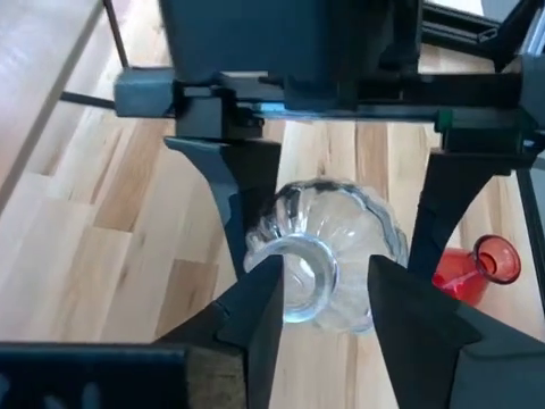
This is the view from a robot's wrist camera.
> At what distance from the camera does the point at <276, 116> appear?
15.5 centimeters
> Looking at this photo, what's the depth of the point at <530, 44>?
49.4 centimeters
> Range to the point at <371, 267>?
9.8 centimeters
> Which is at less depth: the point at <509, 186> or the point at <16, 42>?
the point at <16, 42>
